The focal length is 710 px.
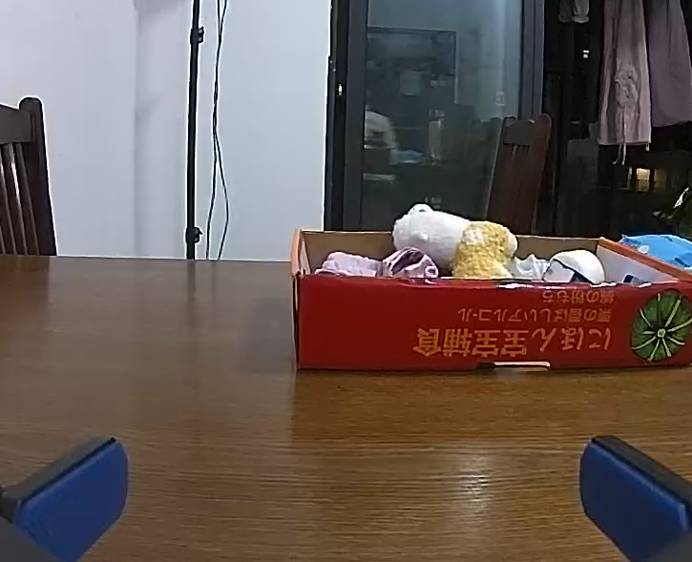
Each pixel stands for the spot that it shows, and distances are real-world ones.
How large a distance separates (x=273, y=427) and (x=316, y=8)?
6.087 ft

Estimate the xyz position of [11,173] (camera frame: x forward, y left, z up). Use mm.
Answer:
(1170, 598, 191)

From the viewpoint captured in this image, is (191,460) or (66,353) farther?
(66,353)

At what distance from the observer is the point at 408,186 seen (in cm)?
232.8

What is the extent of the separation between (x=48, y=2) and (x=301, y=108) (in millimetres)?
905

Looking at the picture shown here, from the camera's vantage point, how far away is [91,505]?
0.12 meters

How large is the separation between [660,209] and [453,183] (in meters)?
1.98

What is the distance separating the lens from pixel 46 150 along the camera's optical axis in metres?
1.42

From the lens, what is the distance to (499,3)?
217.9cm

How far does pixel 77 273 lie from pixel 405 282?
477 mm

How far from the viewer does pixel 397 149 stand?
2289 mm

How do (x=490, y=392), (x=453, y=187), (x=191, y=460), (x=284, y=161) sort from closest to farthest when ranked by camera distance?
1. (x=191, y=460)
2. (x=490, y=392)
3. (x=284, y=161)
4. (x=453, y=187)

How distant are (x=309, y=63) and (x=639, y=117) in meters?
1.86

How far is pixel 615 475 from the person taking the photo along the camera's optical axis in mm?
124

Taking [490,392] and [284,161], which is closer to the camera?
[490,392]

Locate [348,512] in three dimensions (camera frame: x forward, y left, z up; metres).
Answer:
(0.325, -0.001, -0.109)

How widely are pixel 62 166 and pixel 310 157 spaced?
2.666 ft

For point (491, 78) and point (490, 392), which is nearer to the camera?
point (490, 392)

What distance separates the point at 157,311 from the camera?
66.2 centimetres

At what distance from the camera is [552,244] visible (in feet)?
2.40

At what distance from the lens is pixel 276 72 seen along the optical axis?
6.774 feet

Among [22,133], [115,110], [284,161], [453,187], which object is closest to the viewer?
[22,133]

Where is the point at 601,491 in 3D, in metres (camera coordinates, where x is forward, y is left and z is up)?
(0.130, -0.050, -0.042)
